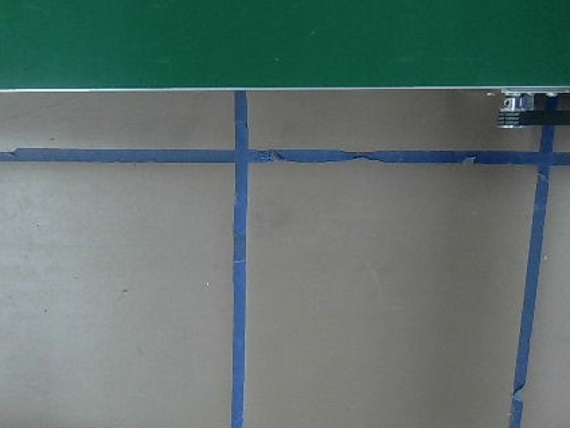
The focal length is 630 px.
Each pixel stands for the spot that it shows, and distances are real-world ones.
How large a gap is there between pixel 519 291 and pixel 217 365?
0.837 ft

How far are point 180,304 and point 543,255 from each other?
29.6 cm

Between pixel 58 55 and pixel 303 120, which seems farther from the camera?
pixel 303 120

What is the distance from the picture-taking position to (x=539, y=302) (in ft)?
1.730

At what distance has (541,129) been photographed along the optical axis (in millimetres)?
503

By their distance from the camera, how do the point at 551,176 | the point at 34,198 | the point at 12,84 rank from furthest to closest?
the point at 551,176
the point at 34,198
the point at 12,84

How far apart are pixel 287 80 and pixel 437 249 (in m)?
0.197

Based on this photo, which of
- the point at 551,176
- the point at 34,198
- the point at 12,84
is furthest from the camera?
the point at 551,176

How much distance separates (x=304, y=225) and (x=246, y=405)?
0.530 ft

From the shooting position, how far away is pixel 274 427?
1.730 ft

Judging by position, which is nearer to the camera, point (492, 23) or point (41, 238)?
point (492, 23)

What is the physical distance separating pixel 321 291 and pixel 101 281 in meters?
0.179

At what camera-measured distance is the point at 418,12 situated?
1.345 feet

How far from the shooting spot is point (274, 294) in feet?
1.667

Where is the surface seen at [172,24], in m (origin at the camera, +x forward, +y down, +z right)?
(0.397, -0.120, -0.071)

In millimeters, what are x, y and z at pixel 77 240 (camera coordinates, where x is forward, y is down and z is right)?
(488, 21, -165)

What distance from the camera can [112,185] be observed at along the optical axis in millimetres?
483

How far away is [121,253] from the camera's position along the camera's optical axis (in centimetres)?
49.2

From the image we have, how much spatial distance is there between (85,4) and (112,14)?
0.018m

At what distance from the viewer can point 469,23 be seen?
0.414 meters

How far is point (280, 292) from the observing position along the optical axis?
1.668ft

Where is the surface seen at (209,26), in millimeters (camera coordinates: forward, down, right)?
(399, -119, -48)

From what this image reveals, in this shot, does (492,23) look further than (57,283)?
No
